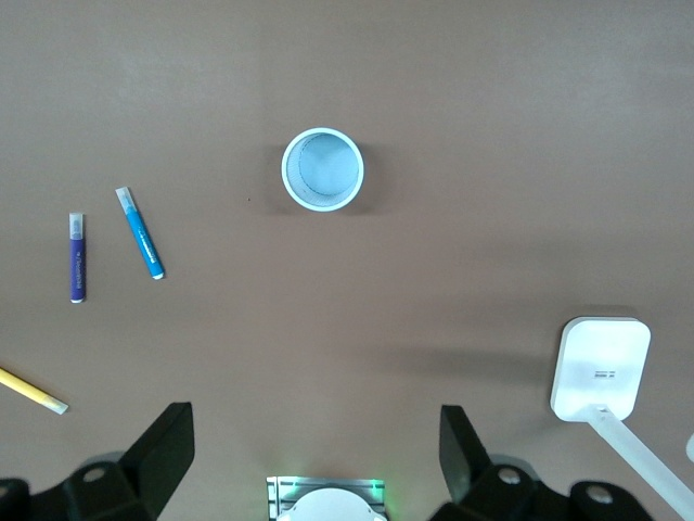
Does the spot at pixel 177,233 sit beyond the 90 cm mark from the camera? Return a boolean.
false
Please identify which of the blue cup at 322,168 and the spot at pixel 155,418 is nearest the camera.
the blue cup at 322,168
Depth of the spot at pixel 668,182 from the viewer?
roughly 54.7 cm
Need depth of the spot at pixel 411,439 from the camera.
roughly 66.9 cm
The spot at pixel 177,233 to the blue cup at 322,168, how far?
roughly 22.4 cm
